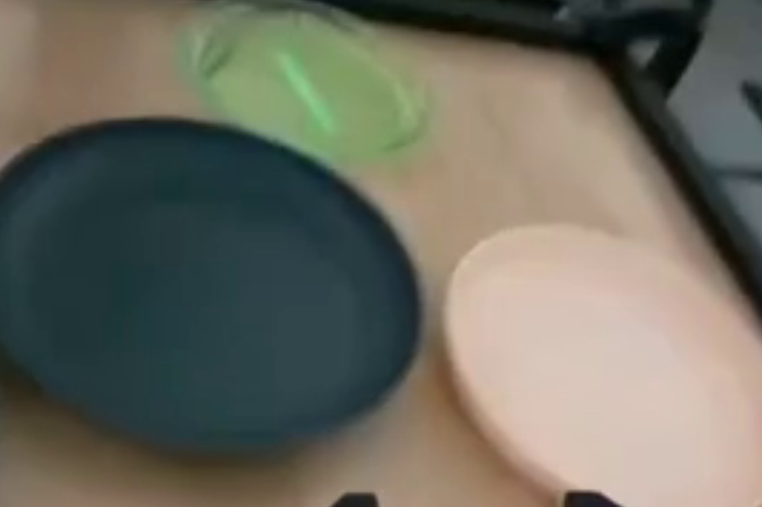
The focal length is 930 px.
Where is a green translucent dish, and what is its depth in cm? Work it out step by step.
Pixel: (293, 73)
Opposite edges: (193, 29), (426, 124)
Size in pixels = √((426 − 193)² + (124 − 29)²) = 252 px
Real size ≈ 15.1 cm
Depth = focal length × real size / size in pixels = 930 × 15.1 / 252 = 55.7 cm
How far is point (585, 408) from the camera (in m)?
0.453
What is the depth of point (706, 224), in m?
0.595
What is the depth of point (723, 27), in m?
3.138
